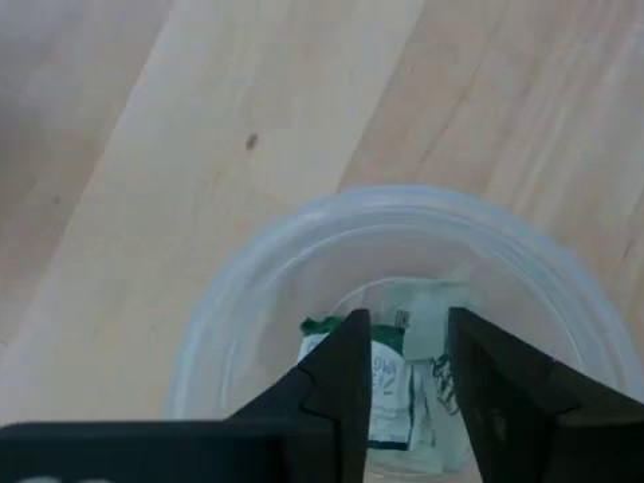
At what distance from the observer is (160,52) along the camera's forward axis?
6.98 inches

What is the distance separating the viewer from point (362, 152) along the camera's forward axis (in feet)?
0.51

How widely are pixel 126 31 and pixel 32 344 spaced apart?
0.420ft

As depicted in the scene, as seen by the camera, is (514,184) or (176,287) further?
(176,287)

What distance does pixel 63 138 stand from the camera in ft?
0.60

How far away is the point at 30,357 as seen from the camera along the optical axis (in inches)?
6.97

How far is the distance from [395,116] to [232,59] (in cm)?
6.7

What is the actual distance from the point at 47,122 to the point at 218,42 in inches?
3.04

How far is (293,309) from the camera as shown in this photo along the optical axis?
0.509ft

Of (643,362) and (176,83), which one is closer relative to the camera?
(643,362)

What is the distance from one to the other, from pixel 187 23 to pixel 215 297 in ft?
0.35

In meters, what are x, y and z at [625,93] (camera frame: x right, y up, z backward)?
(0.101, 0.050, -0.135)

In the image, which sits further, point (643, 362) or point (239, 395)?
point (239, 395)

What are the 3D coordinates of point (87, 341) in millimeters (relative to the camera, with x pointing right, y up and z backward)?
(-88, -38, -172)

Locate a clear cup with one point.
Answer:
(255,289)

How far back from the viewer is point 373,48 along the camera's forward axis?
0.16 meters

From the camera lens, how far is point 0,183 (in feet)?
0.62

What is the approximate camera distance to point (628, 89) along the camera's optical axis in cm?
13.5
